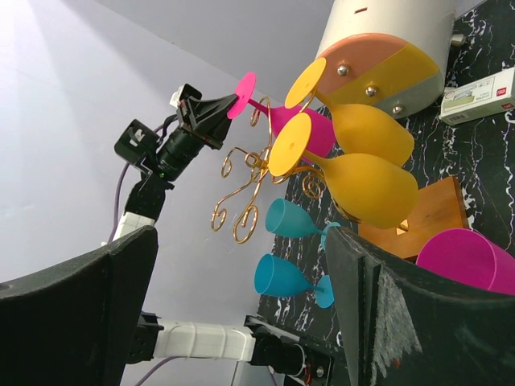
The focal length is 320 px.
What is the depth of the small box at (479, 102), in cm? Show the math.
True size ≈ 5.8 cm
Opposite edges: (474, 82), (483, 116)
Apparent size = sqrt((483 - 474)^2 + (116 - 82)^2) = 35 px
Distance = focal length * true size / apparent size = 320 * 5.8 / 35 = 53.0 cm
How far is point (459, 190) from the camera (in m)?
0.508
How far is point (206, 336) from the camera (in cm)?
58.5
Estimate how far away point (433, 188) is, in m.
0.540
